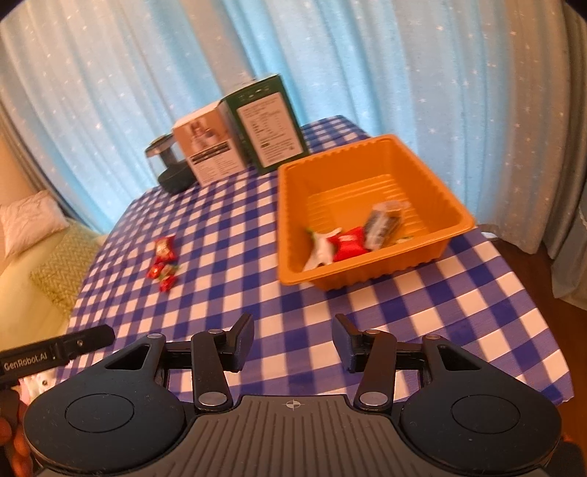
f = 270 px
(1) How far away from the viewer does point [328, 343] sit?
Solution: 27.9 cm or so.
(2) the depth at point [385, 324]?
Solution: Estimated at 27.1 cm.
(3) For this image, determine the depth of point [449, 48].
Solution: Point [449, 48] sits about 54.1 cm away.
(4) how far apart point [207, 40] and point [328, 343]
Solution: Around 82.2 cm.
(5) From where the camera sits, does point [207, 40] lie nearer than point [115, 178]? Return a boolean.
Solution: true
